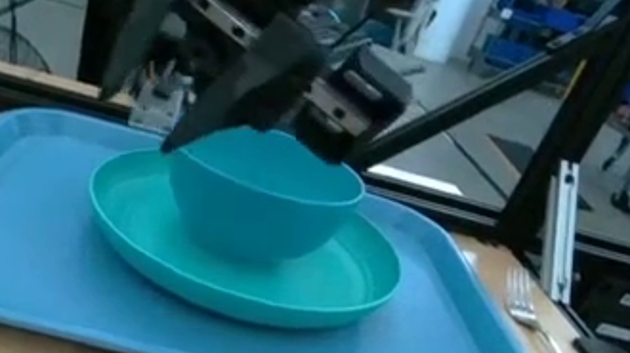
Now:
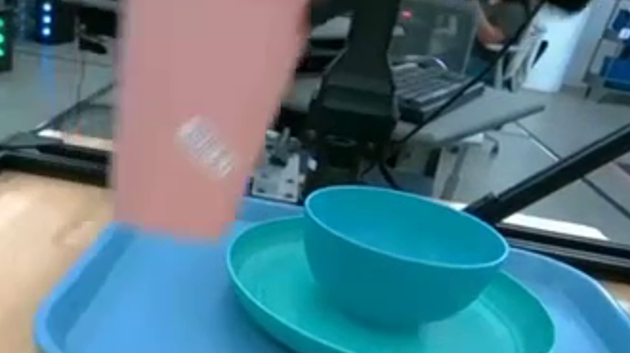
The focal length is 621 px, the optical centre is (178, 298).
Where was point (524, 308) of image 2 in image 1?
[375, 248]
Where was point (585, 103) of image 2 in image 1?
[467, 77]
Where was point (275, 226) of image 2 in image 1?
[143, 156]
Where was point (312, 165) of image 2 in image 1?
[191, 98]
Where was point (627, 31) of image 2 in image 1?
[508, 11]
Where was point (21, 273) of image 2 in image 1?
out of view
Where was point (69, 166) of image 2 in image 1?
out of view
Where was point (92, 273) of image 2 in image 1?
out of view
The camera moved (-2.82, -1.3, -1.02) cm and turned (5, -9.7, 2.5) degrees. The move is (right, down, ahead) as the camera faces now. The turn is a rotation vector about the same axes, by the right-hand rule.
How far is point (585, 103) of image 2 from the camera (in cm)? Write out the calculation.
Match in image 1: (467, 77)
Lens distortion: small
Without the rotation = (467, 77) rotated by (-5, 9.7, -2.5) degrees = (586, 103)
Shift in x = 586 - 585 = 1 px, too small to triangulate
Estimated depth ~ 471.7 cm
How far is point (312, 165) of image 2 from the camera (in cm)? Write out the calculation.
Match in image 1: (191, 98)
Lens distortion: small
Without the rotation = (191, 98) rotated by (-5, 9.7, -2.5) degrees = (288, 151)
Shift in x = 288 - 312 = -24 px
Pixels from centre = 288 - 178 = 110 px
Depth = (focal length * move right - pixels from centre * move ahead) / shift = (621 * (-2.82) - 110 * (-1.02)) / (-24) = (-1751.22 - (-112.2)) / (-24) = -1639.02 / (-24) = 68.3 cm
